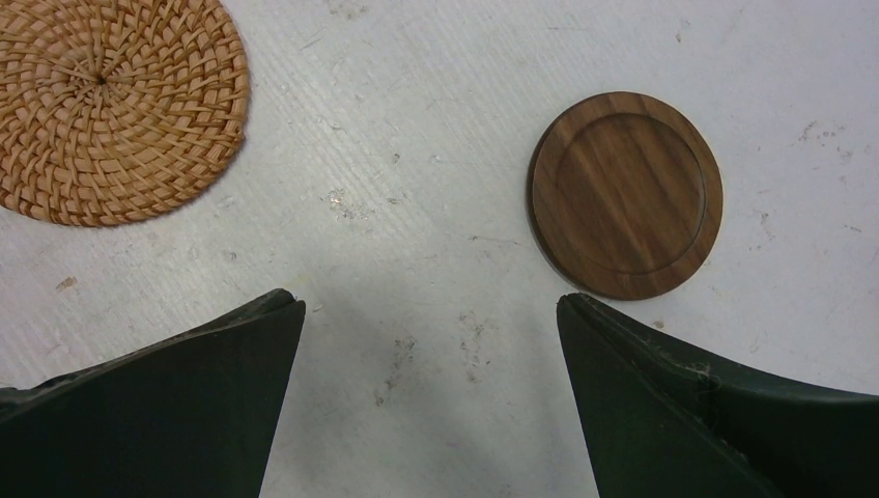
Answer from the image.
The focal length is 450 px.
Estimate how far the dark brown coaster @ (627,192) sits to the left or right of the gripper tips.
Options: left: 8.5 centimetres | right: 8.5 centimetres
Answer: right: 8.5 centimetres
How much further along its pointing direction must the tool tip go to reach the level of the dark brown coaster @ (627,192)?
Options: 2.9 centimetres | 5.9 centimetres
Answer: 5.9 centimetres
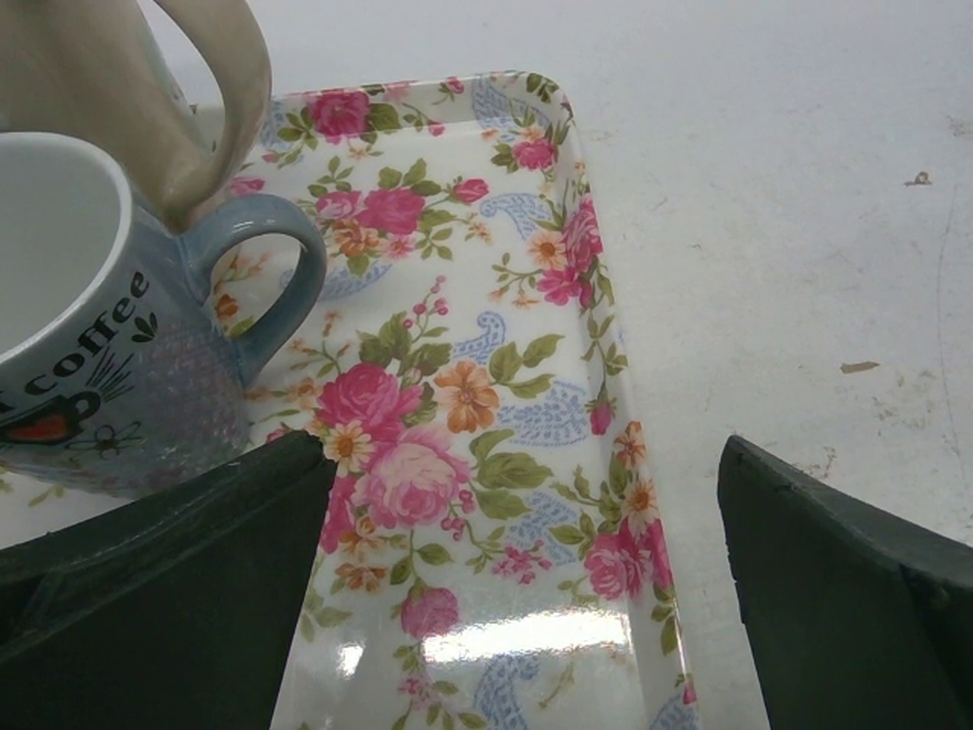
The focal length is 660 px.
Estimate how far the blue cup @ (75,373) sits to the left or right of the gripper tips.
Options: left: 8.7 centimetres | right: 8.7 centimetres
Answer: left: 8.7 centimetres
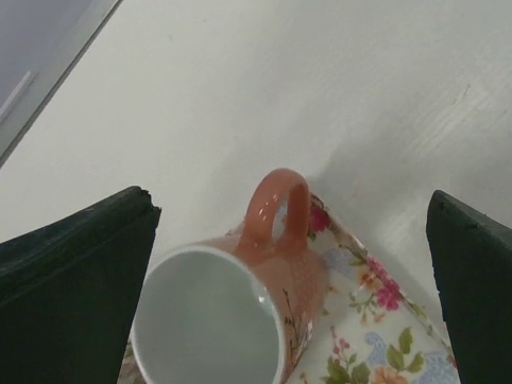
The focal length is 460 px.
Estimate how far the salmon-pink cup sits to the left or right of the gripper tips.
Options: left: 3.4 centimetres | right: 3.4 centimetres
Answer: left: 3.4 centimetres
